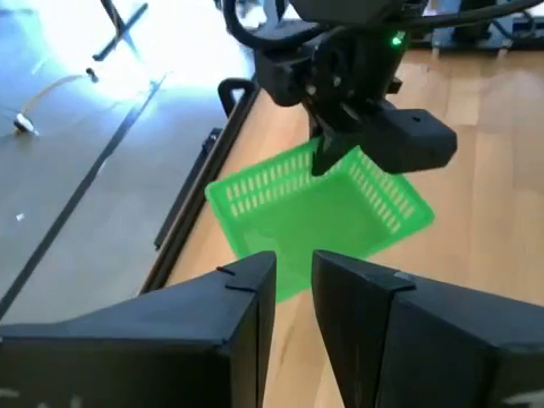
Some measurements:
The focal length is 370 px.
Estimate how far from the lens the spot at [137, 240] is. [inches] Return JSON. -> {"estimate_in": 71.4}
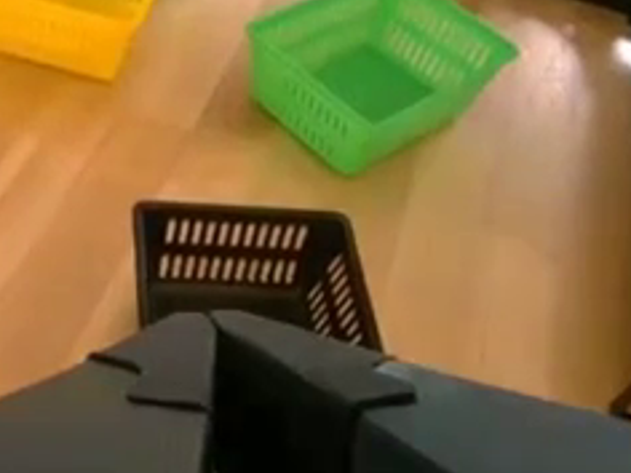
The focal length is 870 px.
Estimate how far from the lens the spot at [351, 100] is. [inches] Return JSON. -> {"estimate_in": 24.6}
